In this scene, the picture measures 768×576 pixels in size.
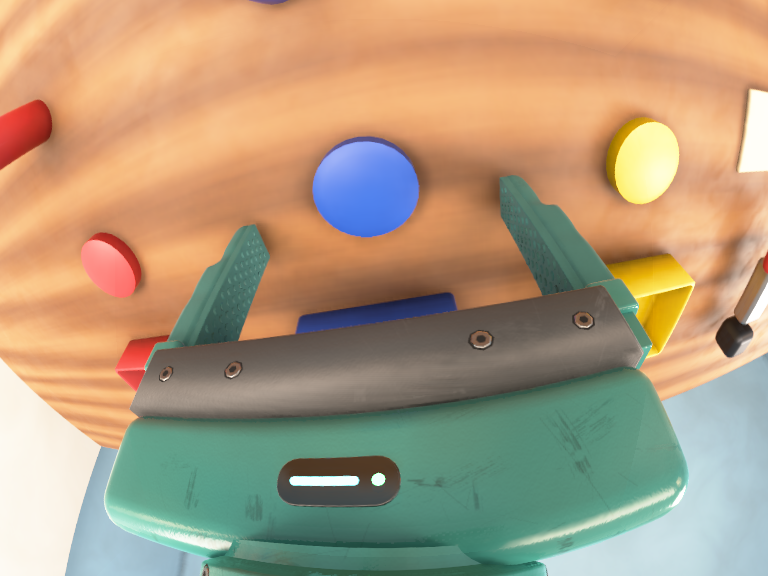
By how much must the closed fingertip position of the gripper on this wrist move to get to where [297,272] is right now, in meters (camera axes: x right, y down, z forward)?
(-0.042, 0.024, 0.025)

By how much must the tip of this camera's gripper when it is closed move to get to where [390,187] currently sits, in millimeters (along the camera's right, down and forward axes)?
(6, -9, -15)

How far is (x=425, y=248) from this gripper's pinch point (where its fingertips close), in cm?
3.1

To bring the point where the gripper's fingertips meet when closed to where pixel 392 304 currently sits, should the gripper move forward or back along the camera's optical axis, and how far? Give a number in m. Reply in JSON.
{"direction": "forward", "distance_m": 0.035}

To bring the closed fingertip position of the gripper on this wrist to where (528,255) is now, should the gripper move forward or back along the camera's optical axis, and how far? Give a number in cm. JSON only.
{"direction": "back", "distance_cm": 3.4}

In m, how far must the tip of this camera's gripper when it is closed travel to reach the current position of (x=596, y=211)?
0.113

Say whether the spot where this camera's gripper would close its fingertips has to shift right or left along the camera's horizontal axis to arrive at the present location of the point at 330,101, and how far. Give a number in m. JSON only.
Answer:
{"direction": "left", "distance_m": 0.017}

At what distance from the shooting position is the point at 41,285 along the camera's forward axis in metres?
0.175

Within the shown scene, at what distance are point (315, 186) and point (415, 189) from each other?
0.041 meters

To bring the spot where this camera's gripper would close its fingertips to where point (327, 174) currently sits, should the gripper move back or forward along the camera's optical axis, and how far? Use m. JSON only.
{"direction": "back", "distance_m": 0.020}

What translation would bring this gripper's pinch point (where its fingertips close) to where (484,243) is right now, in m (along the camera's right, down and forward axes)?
(0.053, 0.010, 0.015)

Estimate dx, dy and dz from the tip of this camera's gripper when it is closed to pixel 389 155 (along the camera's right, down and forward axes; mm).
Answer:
(5, -20, -24)

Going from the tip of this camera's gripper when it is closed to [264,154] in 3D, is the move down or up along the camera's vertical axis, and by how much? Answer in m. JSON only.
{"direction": "up", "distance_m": 0.025}

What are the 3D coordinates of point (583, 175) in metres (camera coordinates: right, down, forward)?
(0.095, -0.053, 0.138)

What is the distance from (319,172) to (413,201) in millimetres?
41

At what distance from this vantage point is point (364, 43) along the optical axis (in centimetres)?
10.4

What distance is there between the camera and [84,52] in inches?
3.41

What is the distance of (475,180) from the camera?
0.467 ft

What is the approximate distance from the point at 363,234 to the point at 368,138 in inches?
1.67

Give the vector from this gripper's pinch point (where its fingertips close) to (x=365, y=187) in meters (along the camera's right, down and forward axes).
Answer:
(-0.004, -0.009, -0.016)
